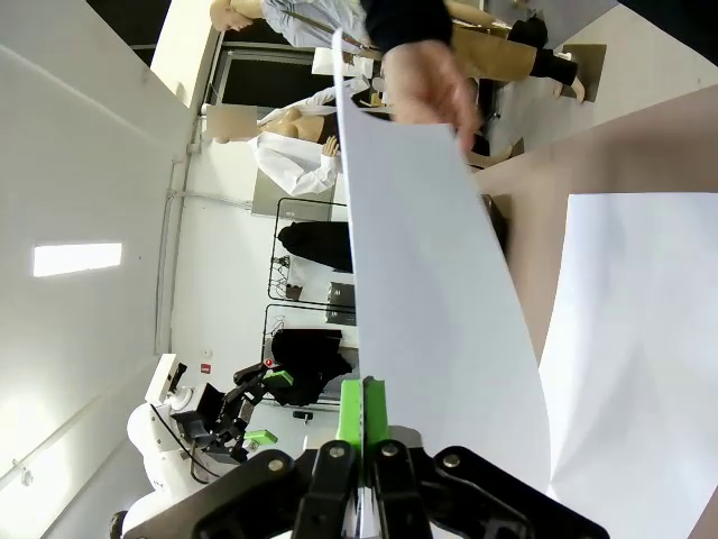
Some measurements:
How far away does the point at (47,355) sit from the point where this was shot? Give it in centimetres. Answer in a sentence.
The point at (47,355) has a depth from the camera of 202.8 centimetres.
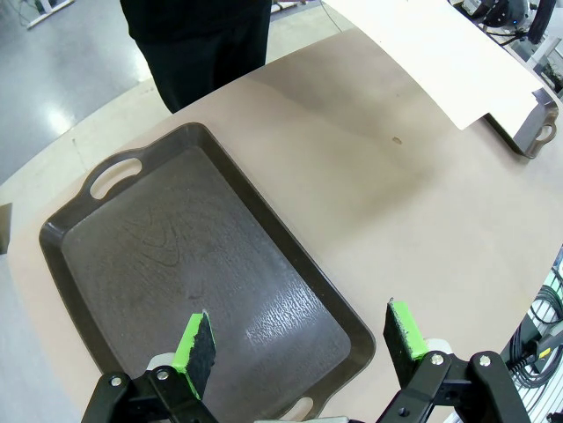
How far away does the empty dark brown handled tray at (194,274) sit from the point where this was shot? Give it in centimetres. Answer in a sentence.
The empty dark brown handled tray at (194,274) has a depth from the camera of 37.3 centimetres.
